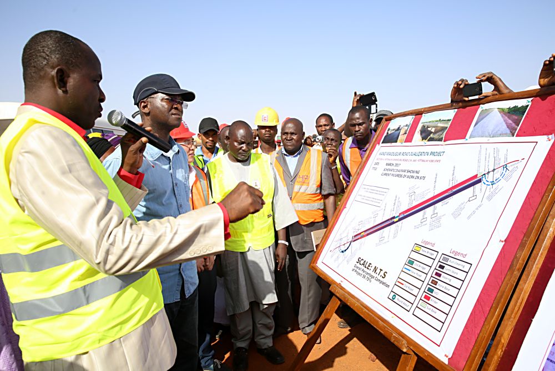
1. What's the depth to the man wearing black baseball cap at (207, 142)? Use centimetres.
306.1 centimetres.
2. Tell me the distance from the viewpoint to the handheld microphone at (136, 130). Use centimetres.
103.7 centimetres.
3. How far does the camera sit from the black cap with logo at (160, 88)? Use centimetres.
134.2 centimetres.
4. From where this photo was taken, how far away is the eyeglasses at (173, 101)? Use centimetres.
136.1 centimetres.
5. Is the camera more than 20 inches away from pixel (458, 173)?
Yes.
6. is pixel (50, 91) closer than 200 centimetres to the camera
Yes.
